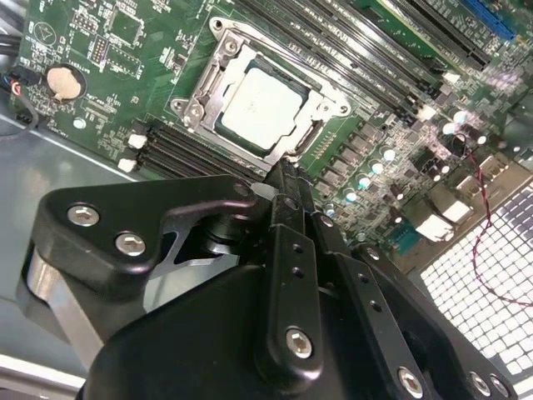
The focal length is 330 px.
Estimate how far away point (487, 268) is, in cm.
20.6
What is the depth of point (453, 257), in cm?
23.1
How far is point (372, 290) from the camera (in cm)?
8.9
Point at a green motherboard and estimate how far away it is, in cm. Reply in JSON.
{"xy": [417, 70], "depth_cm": 20.2}
